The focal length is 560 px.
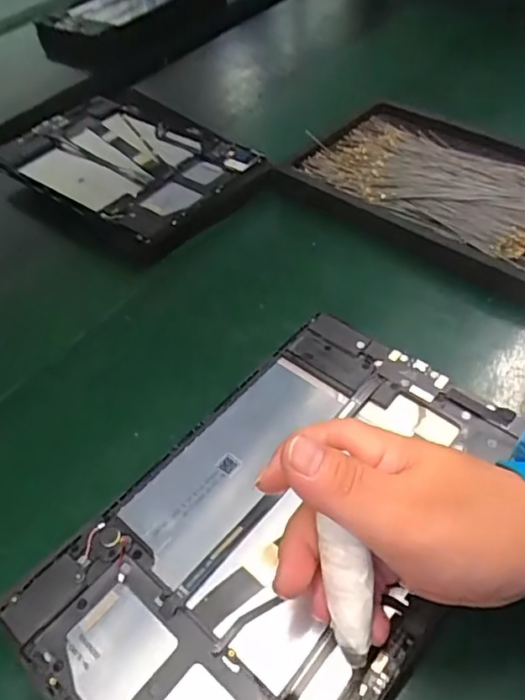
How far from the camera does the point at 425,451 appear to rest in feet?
0.699

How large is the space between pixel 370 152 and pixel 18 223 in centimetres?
35.4

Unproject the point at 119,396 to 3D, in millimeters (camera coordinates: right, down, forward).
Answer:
(-97, 32, 379)

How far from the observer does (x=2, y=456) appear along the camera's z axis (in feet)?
1.149

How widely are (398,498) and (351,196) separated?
316mm

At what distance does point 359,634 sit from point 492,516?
68 millimetres

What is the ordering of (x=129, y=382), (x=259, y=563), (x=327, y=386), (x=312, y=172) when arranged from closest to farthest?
(x=259, y=563) < (x=327, y=386) < (x=129, y=382) < (x=312, y=172)

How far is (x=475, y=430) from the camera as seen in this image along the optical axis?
29.4 centimetres

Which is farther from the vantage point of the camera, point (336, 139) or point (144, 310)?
point (336, 139)

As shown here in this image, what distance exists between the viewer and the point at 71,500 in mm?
322

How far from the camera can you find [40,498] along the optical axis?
328mm

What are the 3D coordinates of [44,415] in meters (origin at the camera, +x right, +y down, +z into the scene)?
(-0.145, 0.043, 0.372)

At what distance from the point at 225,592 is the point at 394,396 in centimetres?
13.7

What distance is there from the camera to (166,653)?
0.240 metres

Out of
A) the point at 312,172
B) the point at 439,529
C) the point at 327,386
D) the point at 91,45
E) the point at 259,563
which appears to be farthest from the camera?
the point at 91,45

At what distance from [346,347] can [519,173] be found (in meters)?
0.247

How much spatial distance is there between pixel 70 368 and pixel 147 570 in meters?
0.183

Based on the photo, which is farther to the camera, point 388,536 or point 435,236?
point 435,236

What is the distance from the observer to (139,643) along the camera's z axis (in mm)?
243

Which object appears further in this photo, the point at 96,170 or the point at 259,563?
the point at 96,170

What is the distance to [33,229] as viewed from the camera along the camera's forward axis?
55.7 centimetres

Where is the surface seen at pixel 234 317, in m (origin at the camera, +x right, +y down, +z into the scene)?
(-0.020, -0.023, 0.406)

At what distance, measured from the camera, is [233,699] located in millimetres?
226
